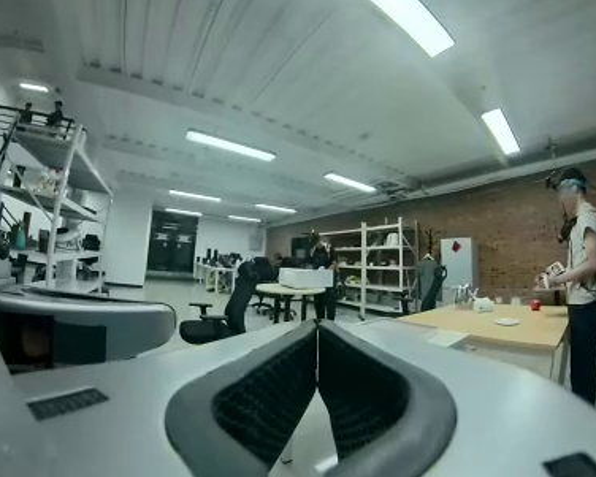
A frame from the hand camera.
1. What depth would a depth sensor at the camera report for the point at <504, 127>? Use a full sentence.
Seen from the camera, the point at <504, 127> lies at a depth of 1.80 m.
2. does the dish seen at <508, 322> sit further than 2 m away from the lens
Reply YES or NO.
NO
3. I need to know if the point at <259, 0> is closer than 0.68 m to the camera. Reply YES or NO.
NO
